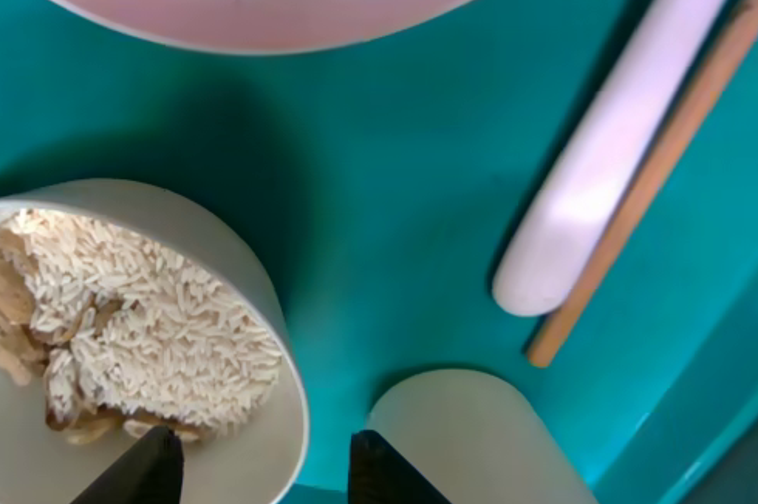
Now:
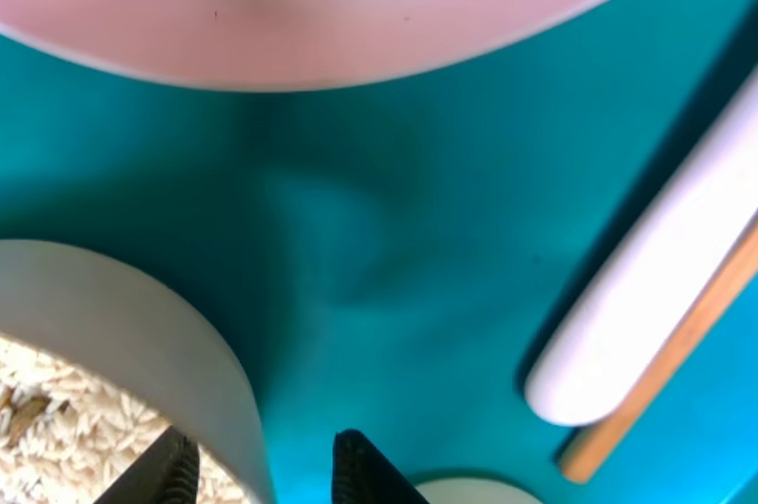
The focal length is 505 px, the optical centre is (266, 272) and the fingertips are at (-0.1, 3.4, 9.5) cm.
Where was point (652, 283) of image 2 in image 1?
[582, 193]
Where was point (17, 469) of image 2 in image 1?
[101, 354]
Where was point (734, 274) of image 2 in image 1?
[647, 180]
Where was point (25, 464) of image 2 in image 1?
[107, 350]
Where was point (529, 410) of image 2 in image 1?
[497, 306]
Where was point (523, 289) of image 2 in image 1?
[487, 205]
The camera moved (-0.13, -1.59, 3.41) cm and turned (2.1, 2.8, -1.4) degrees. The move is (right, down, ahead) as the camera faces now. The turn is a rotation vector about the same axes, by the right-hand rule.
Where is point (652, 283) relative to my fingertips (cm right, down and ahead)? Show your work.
In image 1: (582, 193)
Lens distortion: small
Corrected for the turn = (582, 193) rotated by (-2.1, -2.8, 1.4) degrees = (549, 221)
Disparity in x = 549 − 652 = -103 px
Pixels from centre = 549 − 266 = 283 px
Depth = (focal length × move right − pixels from centre × move ahead) ÷ disparity = (505 × (-0.13) − 283 × 3.41) ÷ (-103) = (-65.65 − 965.03) ÷ (-103) = -1030.68 ÷ (-103) = 10.0 cm
Right of the camera ≈ 7.8 cm
Down from the camera ≈ 0.2 cm
Offset = (right, down, depth) − fingertips = (7.8, 0.2, 10.0) − (-0.1, 3.4, 9.5) = (7.9, -3.2, 0.5) cm
Between the fingers? no
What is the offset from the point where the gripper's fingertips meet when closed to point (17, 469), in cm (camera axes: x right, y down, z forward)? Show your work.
In image 1: (101, 354)
Lens distortion: small
Corrected for the turn = (101, 354) rotated by (-2.1, -2.8, 1.4) degrees = (70, 370)
Disparity in y = 370 − 469 = -99 px
Pixels from centre = 370 − 272 = 98 px
Depth = (focal length × move down − pixels from centre × move ahead) ÷ disparity = (505 × (-1.59) − 98 × 3.41) ÷ (-99) = (-802.95 − 334.18) ÷ (-99) = -1137.13 ÷ (-99) = 11.5 cm
Right of the camera = (x − centre x) × depth ÷ focal length = (17 − 266) × 11.5 ÷ 505 = -5.7 cm
Down from the camera = (y − centre y) × depth ÷ focal length = (469 − 272) × 11.5 ÷ 505 = 4.5 cm
Offset = (right, down, depth) − fingertips = (-5.7, 4.5, 11.5) − (-0.1, 3.4, 9.5) = (-5.6, 1.1, 2.0) cm
Between the fingers? no
